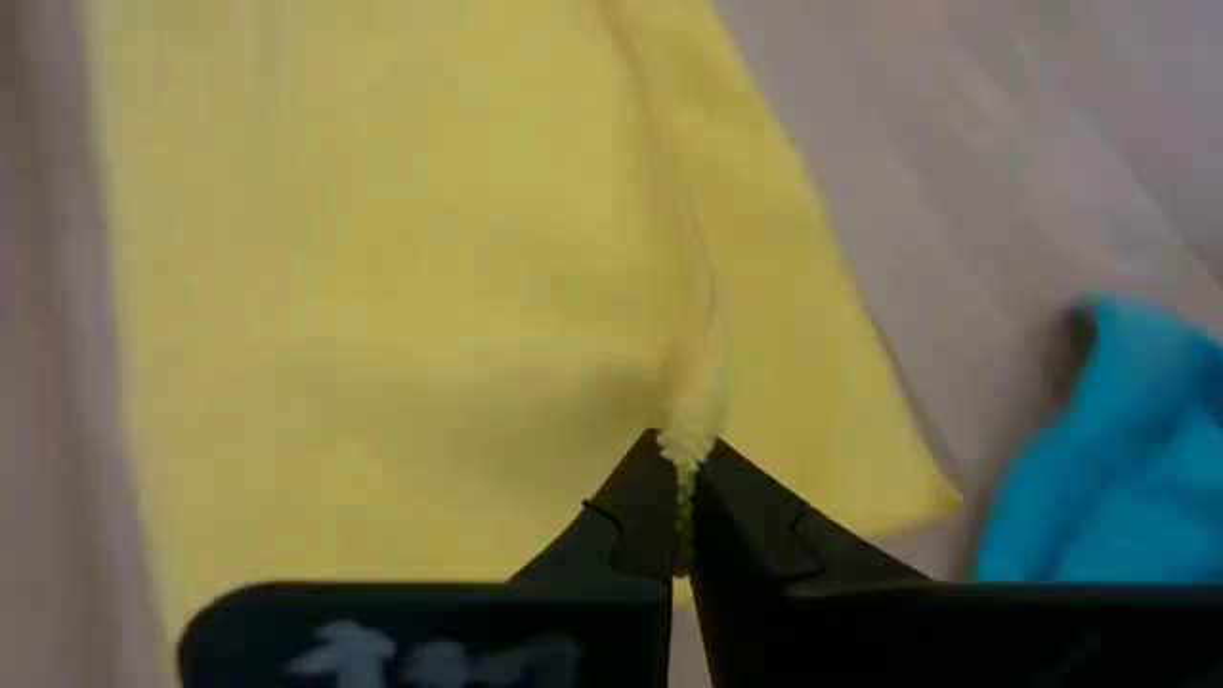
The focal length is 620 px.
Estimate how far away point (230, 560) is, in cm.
16.0
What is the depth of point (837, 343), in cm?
20.5
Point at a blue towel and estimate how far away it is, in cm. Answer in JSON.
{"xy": [1105, 516], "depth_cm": 18.5}
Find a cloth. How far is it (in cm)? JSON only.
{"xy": [409, 172], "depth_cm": 20.6}
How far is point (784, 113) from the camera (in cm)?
23.9
